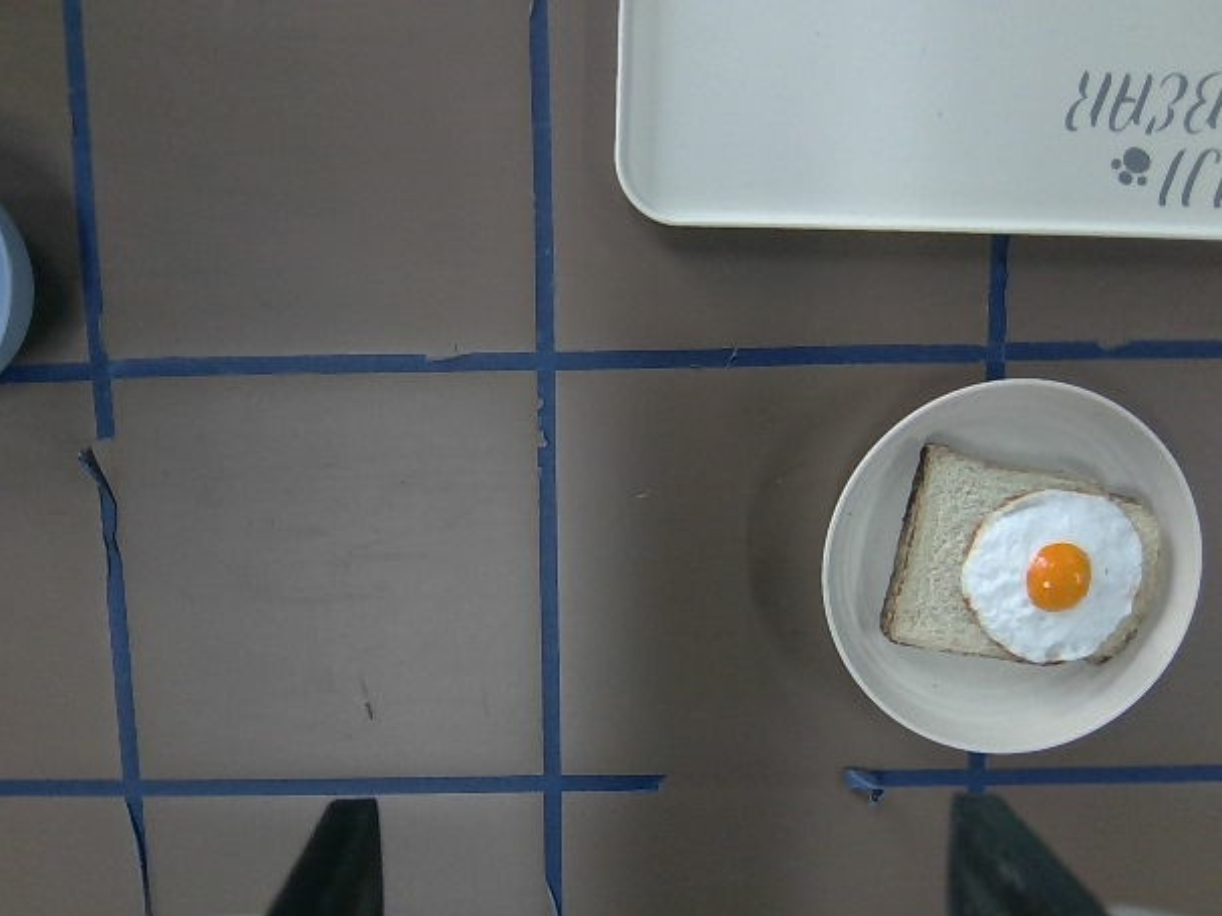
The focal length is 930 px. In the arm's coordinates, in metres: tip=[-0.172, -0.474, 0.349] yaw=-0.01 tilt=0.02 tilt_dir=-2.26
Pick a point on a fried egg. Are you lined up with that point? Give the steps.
Fried egg: at (1053, 558)
Where the gripper would land: (614, 512)
Gap right in the image ≈ 0.227 m
Gap up in the image ≈ -0.022 m
Image right, in the arm's axes = (cos(yaw), sin(yaw)) = (cos(-0.01), sin(-0.01)) = (1.000, -0.010)
Image up, in the arm's axes = (-sin(yaw), cos(yaw)) = (0.010, 1.000)
Move = gap right × image right + gap up × image up = 0.227 × (1.000, -0.010) + (-0.022) × (0.010, 1.000) = (0.227, -0.024) m
New position = tip + move = (-0.172, -0.474) + (0.227, -0.024) = (0.055, -0.498) m
Length of the move = √(0.227² + (-0.024)²) = 0.228 m
Lined up (within 0.02 m)? 0.228 ≥ 0.02, so no
